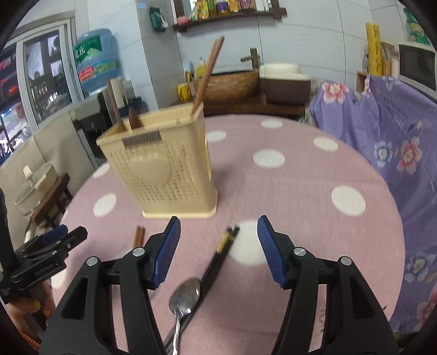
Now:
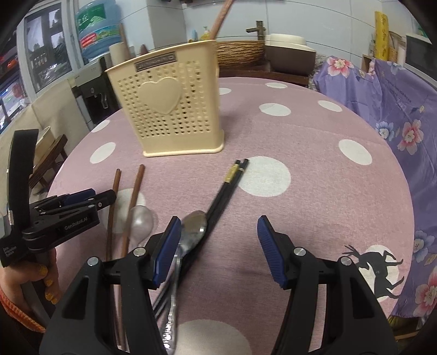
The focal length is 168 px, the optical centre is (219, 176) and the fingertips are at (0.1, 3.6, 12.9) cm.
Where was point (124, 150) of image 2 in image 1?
[124, 206]
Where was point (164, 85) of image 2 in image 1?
[153, 163]
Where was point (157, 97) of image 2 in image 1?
[148, 172]
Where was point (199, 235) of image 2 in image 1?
[195, 298]
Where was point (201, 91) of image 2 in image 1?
[189, 166]
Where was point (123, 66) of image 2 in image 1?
[113, 142]
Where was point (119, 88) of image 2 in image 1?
[112, 161]
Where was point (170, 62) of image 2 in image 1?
[157, 141]
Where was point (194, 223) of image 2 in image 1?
[191, 286]
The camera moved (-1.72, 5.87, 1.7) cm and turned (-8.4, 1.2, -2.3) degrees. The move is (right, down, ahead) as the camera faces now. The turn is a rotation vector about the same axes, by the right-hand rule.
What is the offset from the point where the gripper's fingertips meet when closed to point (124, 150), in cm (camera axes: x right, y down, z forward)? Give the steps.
Same point in image 1: (124, 206)
Lens distortion: too large to triangulate
Depth by eye ≈ 28.3 cm
Right of the camera ≈ -18.1 cm
Down from the camera ≈ -4.9 cm
From the fingertips = (right, down, depth) − fingertips = (-18.1, -4.9, 28.3) − (0.1, 3.6, 12.9) = (-18.2, -8.5, 15.4) cm
Between the fingers? no
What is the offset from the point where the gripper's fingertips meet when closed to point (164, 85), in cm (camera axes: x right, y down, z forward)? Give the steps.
Same point in image 1: (153, 163)
Lens distortion: too large to triangulate
Depth by eye ≈ 16.8 cm
Right of the camera ≈ -6.4 cm
Down from the camera ≈ -10.7 cm
From the fingertips = (right, down, depth) − fingertips = (-6.4, -10.7, 16.8) − (0.1, 3.6, 12.9) = (-6.5, -14.3, 3.9) cm
Between the fingers? no
